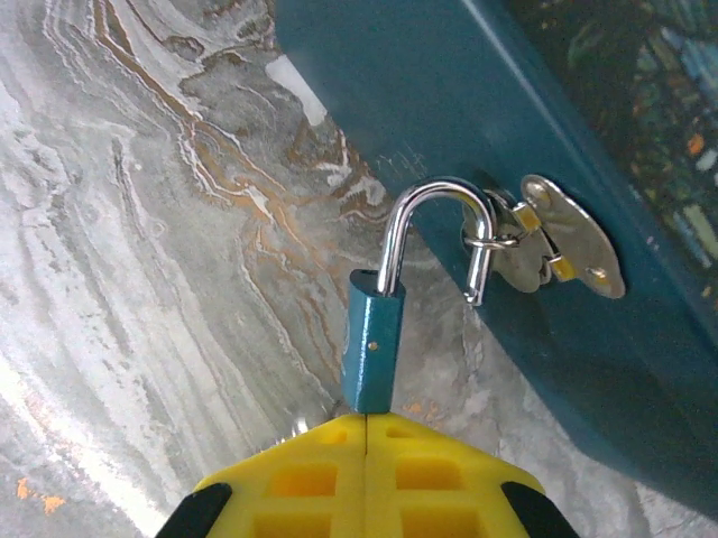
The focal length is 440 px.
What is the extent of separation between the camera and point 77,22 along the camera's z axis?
0.371ft

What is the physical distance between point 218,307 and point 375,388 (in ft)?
0.169

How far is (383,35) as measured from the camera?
3.14 inches

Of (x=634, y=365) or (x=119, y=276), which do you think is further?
(x=119, y=276)

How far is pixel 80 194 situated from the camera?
11.1 cm

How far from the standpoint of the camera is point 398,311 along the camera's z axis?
8.6cm

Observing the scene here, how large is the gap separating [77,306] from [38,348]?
1.3cm

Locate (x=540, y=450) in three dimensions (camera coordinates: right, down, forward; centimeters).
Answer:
(5.4, 5.5, 13.2)

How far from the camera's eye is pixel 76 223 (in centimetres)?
11.1

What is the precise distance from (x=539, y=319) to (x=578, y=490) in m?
0.070

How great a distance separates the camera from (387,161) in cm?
11.4

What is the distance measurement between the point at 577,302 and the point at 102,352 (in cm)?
11.1

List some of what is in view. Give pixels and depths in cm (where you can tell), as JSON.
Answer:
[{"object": "box", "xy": [449, 91], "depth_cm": 7.4}, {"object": "hasp", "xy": [567, 252], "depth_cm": 7.2}, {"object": "bench", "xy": [136, 224], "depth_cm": 11.3}, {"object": "small ring", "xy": [507, 241]}]

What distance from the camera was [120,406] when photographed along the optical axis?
11.0cm

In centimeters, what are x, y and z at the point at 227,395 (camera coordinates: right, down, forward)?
(-3.5, 3.3, 11.5)

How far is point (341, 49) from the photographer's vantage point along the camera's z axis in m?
0.096

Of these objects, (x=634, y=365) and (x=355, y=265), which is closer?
(x=634, y=365)

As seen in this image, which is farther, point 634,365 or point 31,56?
point 31,56
